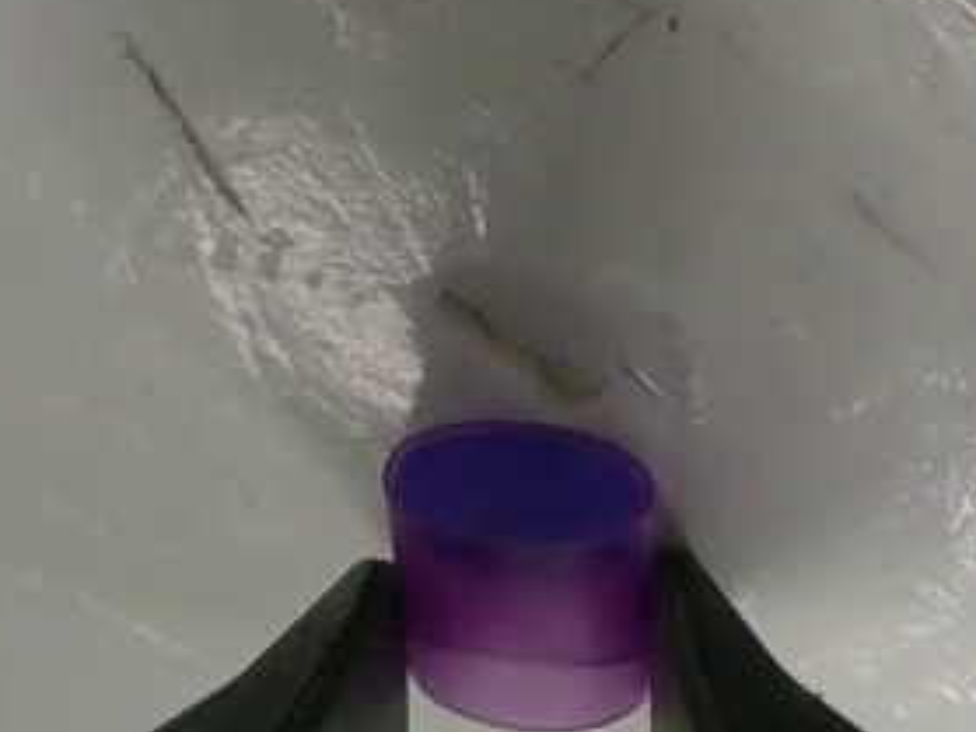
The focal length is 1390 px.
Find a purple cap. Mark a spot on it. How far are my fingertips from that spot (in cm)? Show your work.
Where the fingertips would meet: pixel (531, 585), depth ≈ 14.9 cm
Purple cap: pixel (522, 520), depth ≈ 13.7 cm
Ahead = object depth - fingertip depth = 13.7 - 14.9 = -1.2 cm
Right of the fingertips ≈ 0.0 cm
Down from the fingertips ≈ -0.8 cm
Straight-line distance = √(ahead² + right² + down²) = √((-1.2)² + 0.0² + (-0.8)²) = 1.4 cm
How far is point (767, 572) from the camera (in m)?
0.150
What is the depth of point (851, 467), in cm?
13.7
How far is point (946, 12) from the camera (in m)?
0.104
